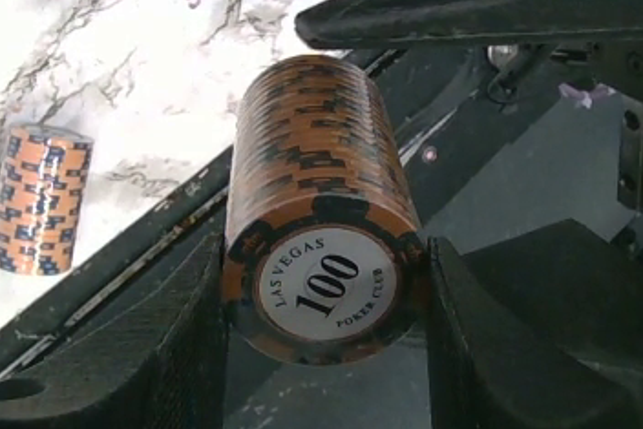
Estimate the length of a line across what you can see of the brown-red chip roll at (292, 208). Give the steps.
Actual size ≈ 3.6 cm
Edges: (227, 208), (413, 208)
Apparent size = 413 - 227 = 186 px
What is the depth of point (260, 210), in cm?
12.8
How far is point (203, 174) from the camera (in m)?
0.428
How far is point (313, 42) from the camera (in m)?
0.151
